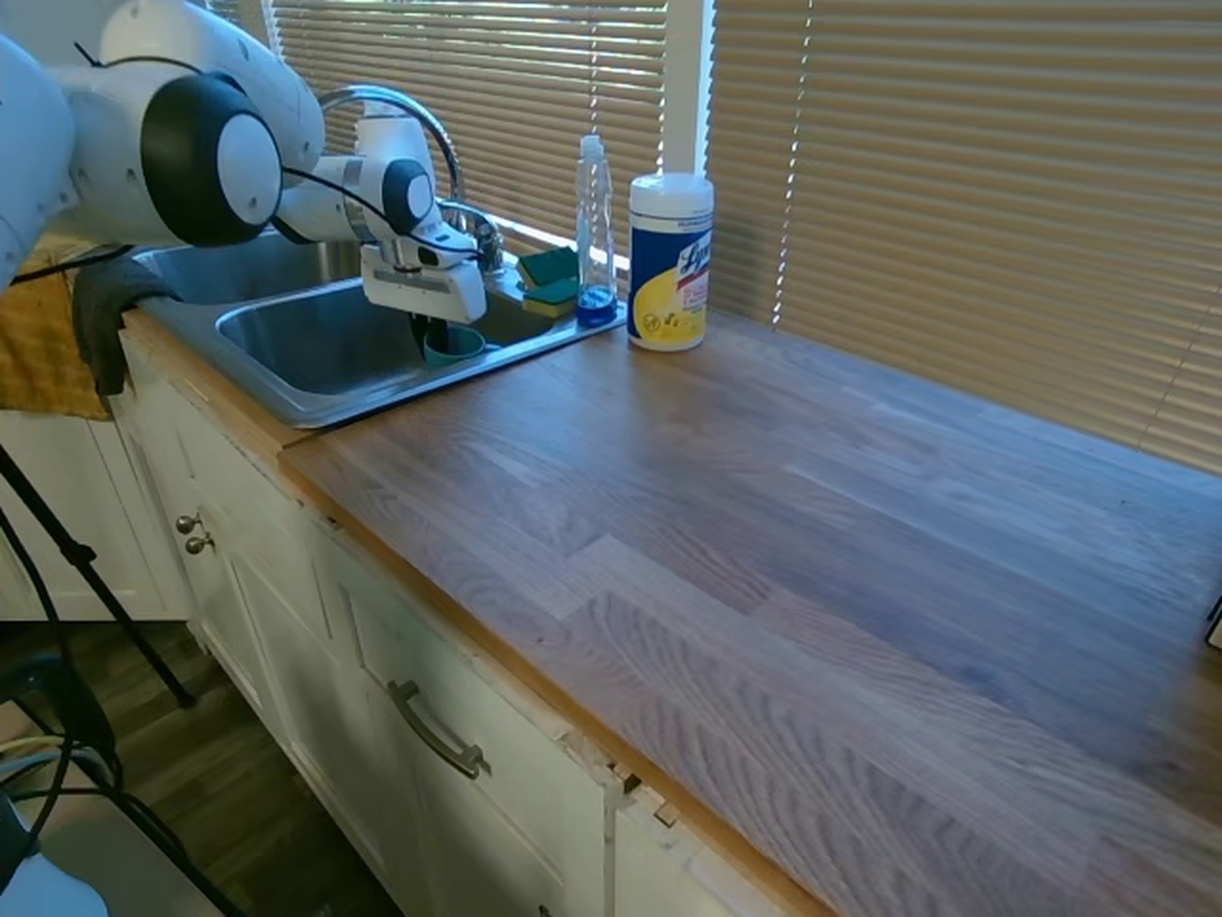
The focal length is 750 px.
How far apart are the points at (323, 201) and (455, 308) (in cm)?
20.9
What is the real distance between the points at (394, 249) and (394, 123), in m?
0.150
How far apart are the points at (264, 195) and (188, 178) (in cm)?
4.8
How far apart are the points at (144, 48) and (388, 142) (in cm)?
36.9
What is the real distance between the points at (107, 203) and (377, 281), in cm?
59.2
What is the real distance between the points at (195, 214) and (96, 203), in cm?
6.2
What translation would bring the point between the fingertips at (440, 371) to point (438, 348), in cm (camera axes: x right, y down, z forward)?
0.6, -2.8, -3.7
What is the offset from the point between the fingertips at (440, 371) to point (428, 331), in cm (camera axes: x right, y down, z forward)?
-0.5, -5.1, -4.8
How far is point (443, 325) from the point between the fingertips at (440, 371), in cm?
7.7
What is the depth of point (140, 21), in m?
0.511
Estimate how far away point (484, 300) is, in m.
0.994
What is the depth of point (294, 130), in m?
0.610
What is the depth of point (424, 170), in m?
0.885
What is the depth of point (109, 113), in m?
0.448
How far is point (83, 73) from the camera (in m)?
0.466
